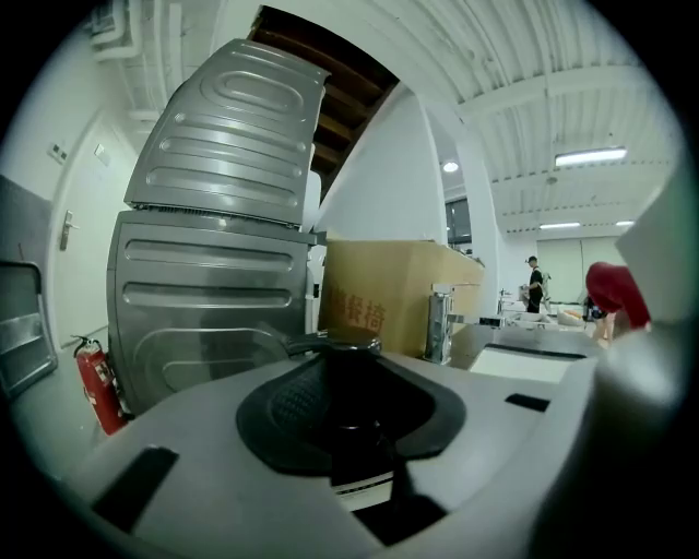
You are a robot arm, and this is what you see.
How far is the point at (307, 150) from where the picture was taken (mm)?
434
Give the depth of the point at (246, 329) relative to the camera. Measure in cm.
34.7
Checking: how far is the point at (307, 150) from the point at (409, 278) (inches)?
19.3
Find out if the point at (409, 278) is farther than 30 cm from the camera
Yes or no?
yes
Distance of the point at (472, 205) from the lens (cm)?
135.9
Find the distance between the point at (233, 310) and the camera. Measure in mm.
330
